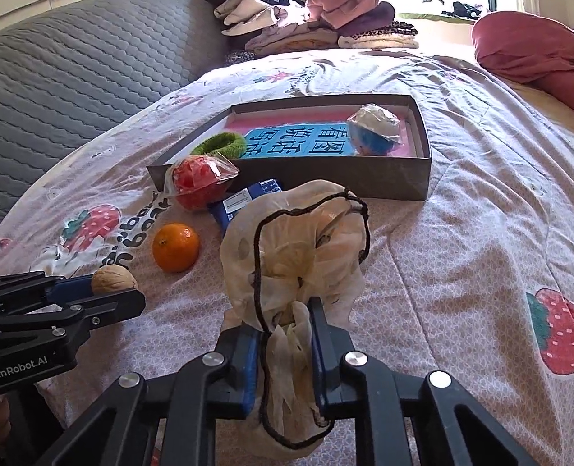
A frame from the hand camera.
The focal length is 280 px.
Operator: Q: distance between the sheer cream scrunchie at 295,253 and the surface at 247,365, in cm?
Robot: Just about 4.6 cm.
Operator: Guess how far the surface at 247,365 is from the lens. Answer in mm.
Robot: Close to 76 mm.
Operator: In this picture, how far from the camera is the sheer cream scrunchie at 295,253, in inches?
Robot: It's roughly 4.2 in from the lens.
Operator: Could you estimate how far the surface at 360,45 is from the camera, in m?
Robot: Maybe 1.001 m.
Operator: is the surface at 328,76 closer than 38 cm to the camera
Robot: No
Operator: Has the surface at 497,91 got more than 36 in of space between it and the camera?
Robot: No
